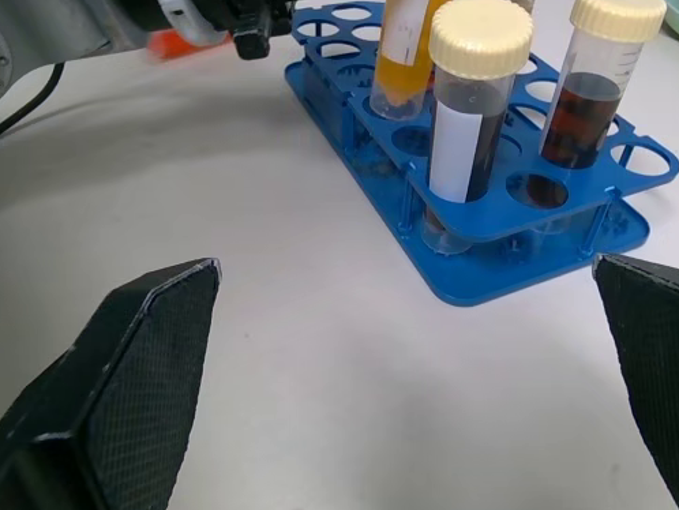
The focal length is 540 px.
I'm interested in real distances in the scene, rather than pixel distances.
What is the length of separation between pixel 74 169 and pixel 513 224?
24.2 centimetres

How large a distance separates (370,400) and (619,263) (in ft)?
0.453

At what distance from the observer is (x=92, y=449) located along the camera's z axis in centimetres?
5.9

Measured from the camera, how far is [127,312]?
0.236 feet

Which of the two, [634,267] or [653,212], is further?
[653,212]

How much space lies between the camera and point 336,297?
250mm

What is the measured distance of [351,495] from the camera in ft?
0.613

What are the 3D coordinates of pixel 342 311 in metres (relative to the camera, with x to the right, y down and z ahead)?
(0.002, 0.025, 0.245)

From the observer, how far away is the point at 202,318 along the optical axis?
0.093m

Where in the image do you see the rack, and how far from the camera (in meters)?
[494, 237], 0.224 meters

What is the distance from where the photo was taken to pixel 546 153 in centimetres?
25.3

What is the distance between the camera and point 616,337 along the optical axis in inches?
3.63

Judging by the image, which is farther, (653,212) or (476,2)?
(653,212)

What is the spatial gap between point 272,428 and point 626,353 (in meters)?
0.145

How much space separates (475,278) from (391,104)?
0.099m

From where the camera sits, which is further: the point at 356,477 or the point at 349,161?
the point at 349,161

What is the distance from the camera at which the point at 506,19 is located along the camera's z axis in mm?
189

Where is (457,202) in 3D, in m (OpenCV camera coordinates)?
(0.052, -0.023, 0.235)
